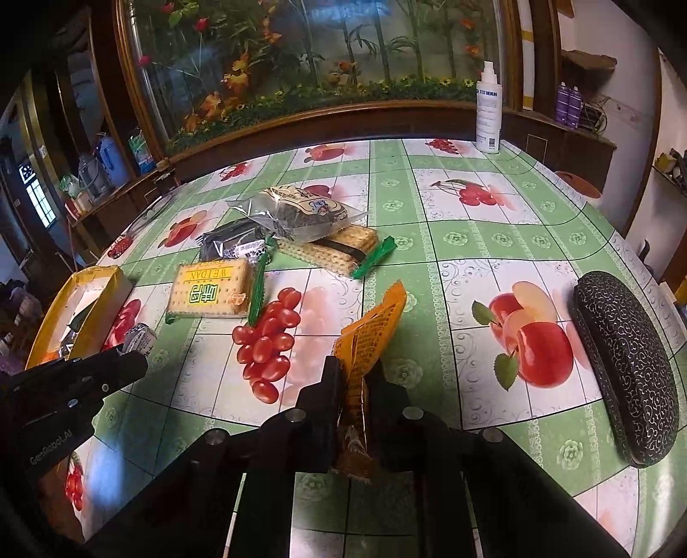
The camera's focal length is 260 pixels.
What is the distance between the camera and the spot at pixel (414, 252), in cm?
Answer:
22.3
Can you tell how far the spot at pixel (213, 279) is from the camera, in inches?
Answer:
7.7
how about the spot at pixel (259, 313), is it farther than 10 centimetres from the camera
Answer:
yes
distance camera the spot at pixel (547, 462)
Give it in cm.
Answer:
9.5
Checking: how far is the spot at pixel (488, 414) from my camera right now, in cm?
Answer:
12.5
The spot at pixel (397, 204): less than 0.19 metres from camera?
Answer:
no
